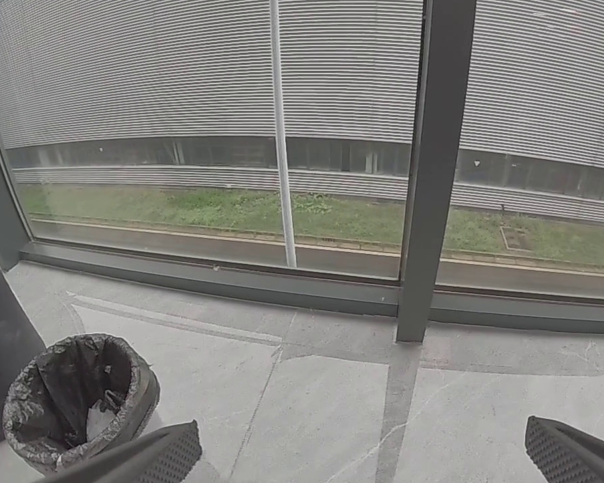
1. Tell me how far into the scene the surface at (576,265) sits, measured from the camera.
26.6 inches
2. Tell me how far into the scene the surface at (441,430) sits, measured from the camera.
22.2 inches
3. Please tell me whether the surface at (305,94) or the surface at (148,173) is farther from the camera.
the surface at (148,173)
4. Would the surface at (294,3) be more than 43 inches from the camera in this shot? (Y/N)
N
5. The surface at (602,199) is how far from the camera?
22.7 inches
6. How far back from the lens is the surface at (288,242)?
35.4 inches
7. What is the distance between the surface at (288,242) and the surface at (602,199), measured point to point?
29.8 inches
